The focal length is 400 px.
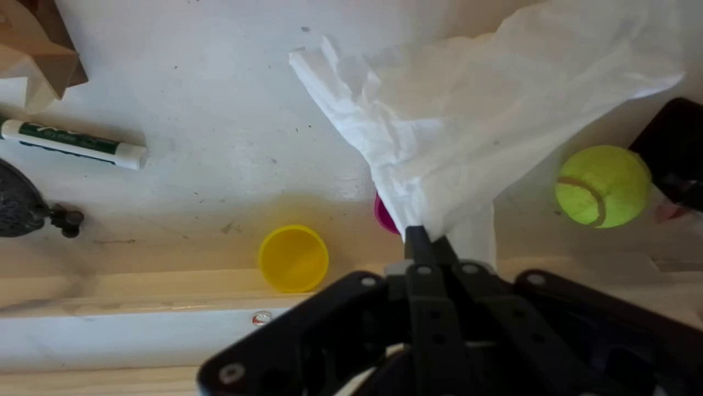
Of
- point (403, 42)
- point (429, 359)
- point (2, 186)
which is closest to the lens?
point (429, 359)

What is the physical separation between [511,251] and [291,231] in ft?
0.72

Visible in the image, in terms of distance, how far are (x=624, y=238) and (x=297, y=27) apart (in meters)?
0.36

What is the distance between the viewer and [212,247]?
390 millimetres

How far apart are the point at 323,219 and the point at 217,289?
0.405 feet

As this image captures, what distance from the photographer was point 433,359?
0.08 metres

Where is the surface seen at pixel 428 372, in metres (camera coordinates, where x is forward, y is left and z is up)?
(0.077, -0.014, -0.033)

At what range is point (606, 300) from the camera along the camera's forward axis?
0.343 feet

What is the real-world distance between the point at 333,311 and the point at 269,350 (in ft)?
0.07

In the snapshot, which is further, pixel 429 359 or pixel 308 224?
pixel 308 224

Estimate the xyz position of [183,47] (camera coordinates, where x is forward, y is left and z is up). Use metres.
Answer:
(0.269, 0.114, 0.103)

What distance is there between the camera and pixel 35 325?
33.3 cm

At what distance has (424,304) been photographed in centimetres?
10.1

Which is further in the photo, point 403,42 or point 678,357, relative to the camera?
point 403,42

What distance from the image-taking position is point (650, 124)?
31.4 cm

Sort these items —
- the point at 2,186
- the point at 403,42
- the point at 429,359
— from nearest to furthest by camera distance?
the point at 429,359 < the point at 403,42 < the point at 2,186

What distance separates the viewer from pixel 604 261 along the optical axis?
1.322 feet

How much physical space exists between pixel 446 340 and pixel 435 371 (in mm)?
11

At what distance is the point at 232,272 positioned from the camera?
1.334ft

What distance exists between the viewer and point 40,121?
302mm

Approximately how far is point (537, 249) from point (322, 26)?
0.979 feet

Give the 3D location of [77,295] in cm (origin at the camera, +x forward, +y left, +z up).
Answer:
(39.9, 27.5, -9.3)

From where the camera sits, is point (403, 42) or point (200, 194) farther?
point (200, 194)
